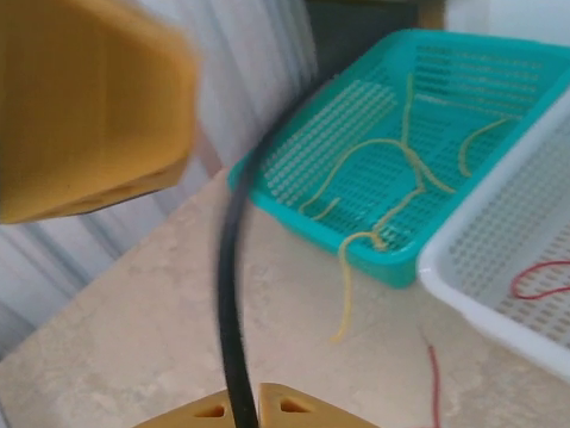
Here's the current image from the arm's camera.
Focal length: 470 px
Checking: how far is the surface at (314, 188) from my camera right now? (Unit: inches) 25.9 inches
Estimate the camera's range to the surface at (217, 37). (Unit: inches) 29.8 inches
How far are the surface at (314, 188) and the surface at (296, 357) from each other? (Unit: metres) 0.248 metres
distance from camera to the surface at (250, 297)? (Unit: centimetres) 57.2 centimetres
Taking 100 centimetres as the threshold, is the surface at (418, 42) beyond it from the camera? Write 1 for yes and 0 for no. 0
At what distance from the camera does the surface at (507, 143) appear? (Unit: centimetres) 47.4 centimetres
